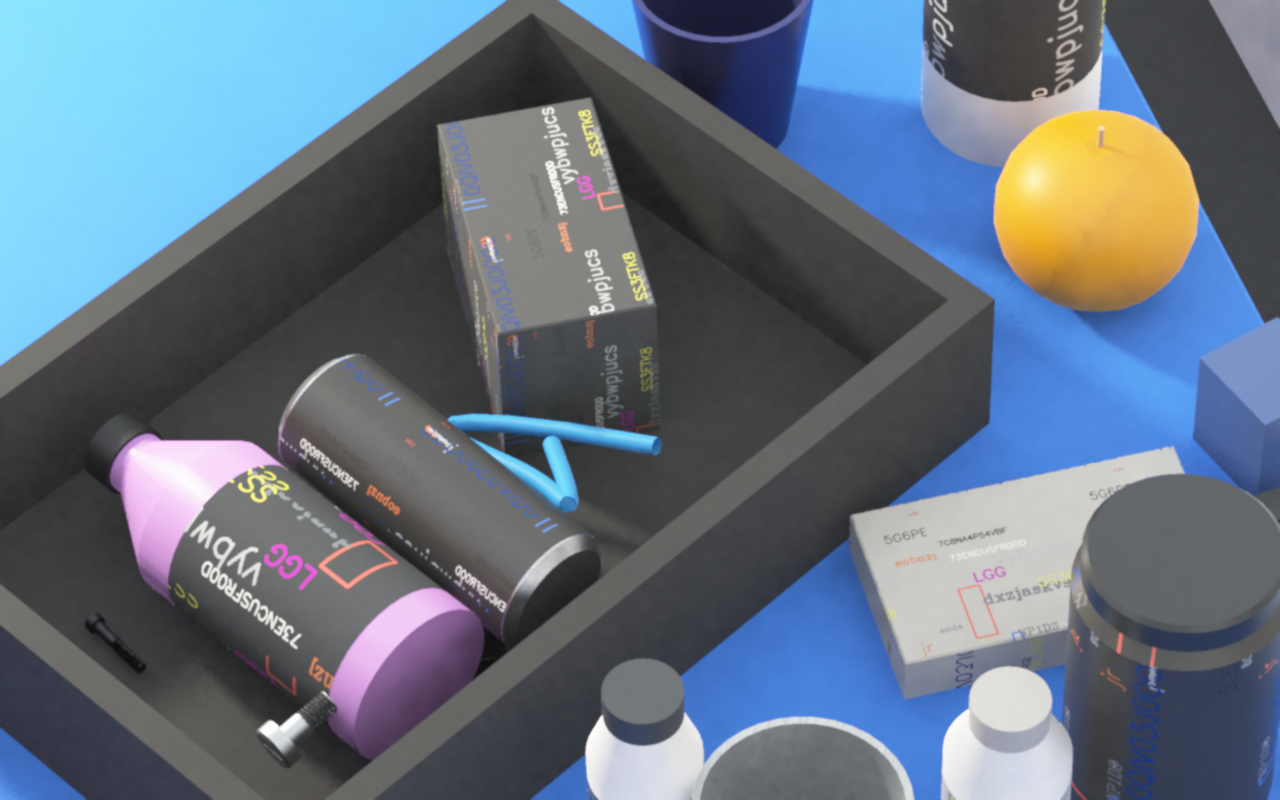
Query: The surface at (386,642) from the jar located at (1174,644), distance?
Result: approx. 1.0 feet
Query: How far from the surface at (723,724) is the bottle located at (643,737)?
Result: approx. 0.5 feet
Query: Is the gap between the camera and the jar located at (1174,644) smaller than 8.3 feet? Write 1 for yes and 0 for no.
Result: 1
Query: Based on this photo, what's the distance between the surface at (697,130) and the surface at (384,655)?
Result: approx. 1.0 feet
Query: Could you estimate how far the bottle located at (643,737) is from the camera?
Result: approx. 6.3 feet
Query: Distance, the surface at (195,302) to the surface at (37,121)?
Result: approx. 0.6 feet
Query: Does the gap between the lens and the surface at (384,655) exceed 14 feet? Write 1 for yes and 0 for no.
Result: 0
Query: What is the depth value of the surface at (195,302)?
Result: approx. 7.1 feet
